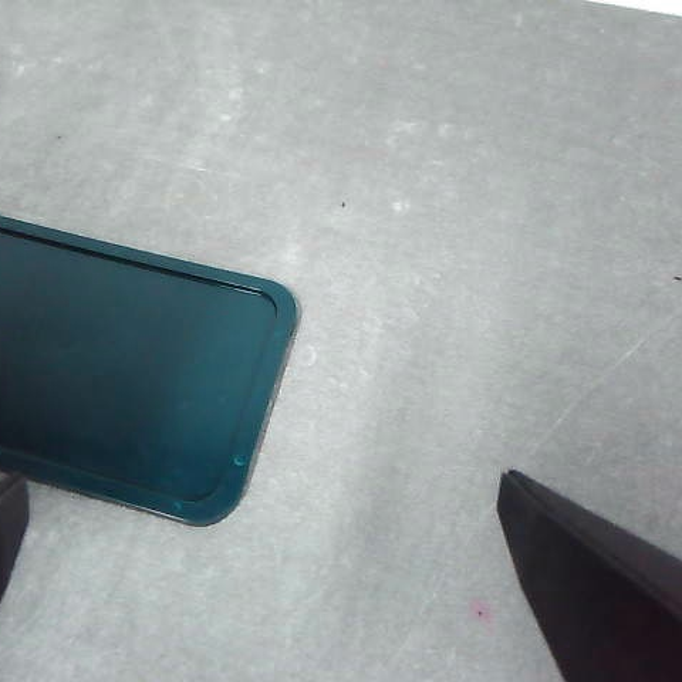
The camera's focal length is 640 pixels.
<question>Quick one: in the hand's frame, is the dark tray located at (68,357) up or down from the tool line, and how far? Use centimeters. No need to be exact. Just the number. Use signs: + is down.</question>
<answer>8</answer>
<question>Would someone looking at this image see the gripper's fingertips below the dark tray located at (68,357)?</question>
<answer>yes</answer>
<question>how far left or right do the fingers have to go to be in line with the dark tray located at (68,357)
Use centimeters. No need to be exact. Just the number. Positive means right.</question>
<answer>-12</answer>
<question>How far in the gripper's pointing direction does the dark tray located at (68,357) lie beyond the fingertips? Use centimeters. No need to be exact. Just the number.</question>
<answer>26</answer>
